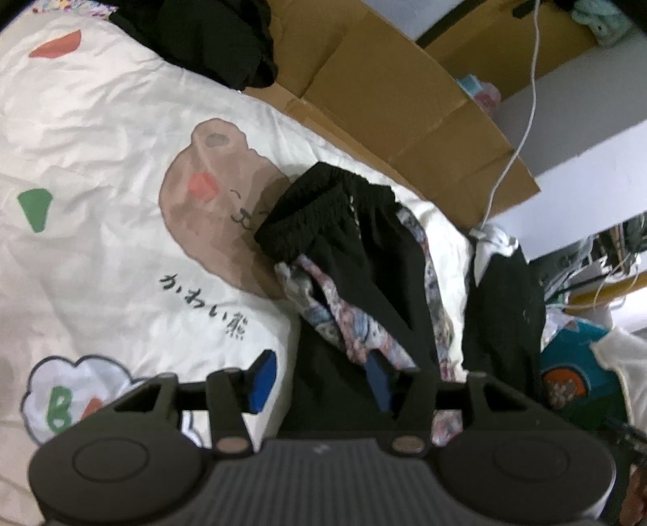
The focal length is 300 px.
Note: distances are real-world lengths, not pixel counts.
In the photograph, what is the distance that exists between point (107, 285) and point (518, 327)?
640 mm

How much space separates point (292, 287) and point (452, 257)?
1.247 feet

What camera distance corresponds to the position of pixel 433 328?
0.411 m

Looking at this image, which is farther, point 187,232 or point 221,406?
point 187,232

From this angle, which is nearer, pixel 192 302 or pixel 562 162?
pixel 192 302

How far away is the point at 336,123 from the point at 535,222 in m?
0.471

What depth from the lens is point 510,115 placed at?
20.87 inches

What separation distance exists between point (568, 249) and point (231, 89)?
813 mm

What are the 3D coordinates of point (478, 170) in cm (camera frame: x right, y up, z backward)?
(28.7, 20.7, -47.0)

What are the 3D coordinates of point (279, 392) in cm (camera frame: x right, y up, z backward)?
(-4.6, -11.3, -28.7)

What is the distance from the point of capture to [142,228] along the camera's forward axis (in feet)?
0.828

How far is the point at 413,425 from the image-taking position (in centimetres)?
6.6

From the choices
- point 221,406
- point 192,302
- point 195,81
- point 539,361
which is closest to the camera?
point 221,406

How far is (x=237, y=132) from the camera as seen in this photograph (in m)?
0.344

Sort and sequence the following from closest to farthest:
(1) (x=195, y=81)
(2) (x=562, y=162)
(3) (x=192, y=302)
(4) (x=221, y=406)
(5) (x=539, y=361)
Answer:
(4) (x=221, y=406) < (3) (x=192, y=302) < (1) (x=195, y=81) < (2) (x=562, y=162) < (5) (x=539, y=361)

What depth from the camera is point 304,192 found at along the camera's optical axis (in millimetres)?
328

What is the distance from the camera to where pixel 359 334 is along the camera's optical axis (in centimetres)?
28.0

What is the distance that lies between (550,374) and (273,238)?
2.229ft

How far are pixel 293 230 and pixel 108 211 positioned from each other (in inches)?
7.68

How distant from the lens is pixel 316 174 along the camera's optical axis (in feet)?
1.136

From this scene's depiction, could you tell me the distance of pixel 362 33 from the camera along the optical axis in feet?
1.113

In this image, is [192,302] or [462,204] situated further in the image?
[462,204]

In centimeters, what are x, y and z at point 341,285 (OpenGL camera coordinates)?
(1.6, -0.4, -29.4)
